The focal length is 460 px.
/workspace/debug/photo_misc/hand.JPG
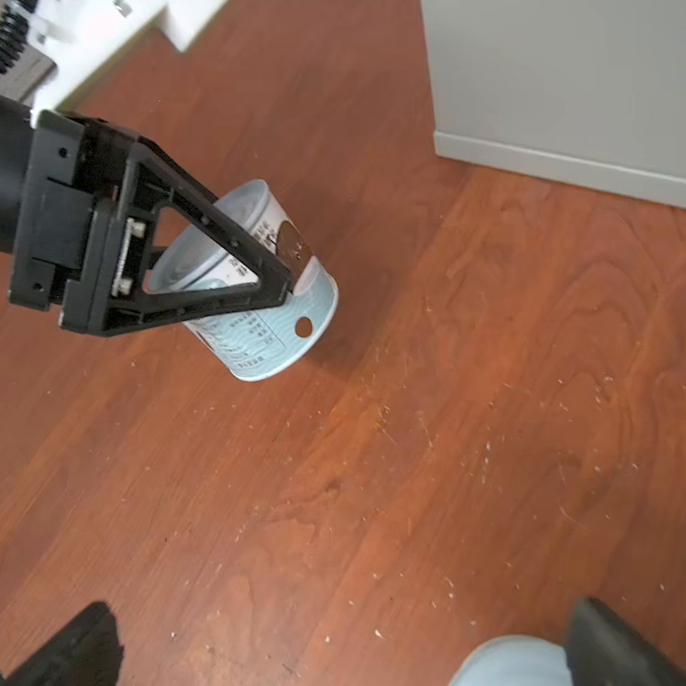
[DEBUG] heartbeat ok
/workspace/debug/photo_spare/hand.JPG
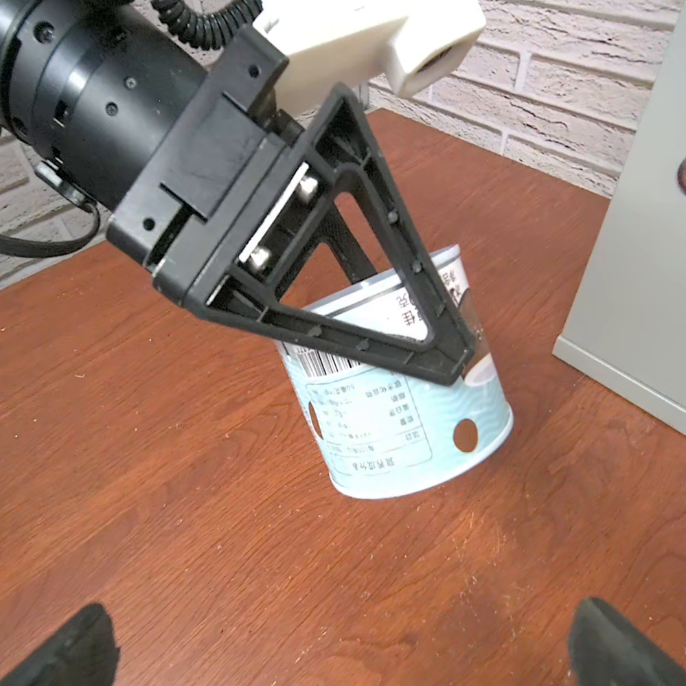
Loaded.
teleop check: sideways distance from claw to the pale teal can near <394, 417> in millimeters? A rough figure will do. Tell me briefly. Maybe 19 millimeters to the right.
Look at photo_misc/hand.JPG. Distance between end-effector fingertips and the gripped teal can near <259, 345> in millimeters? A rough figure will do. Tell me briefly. The gripped teal can near <259, 345> is 147 millimeters away.
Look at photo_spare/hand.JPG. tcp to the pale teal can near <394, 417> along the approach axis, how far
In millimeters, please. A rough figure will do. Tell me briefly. 61 millimeters forward.
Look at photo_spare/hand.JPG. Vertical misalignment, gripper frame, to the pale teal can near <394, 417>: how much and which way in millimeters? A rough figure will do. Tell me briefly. I'd say 7 millimeters up.
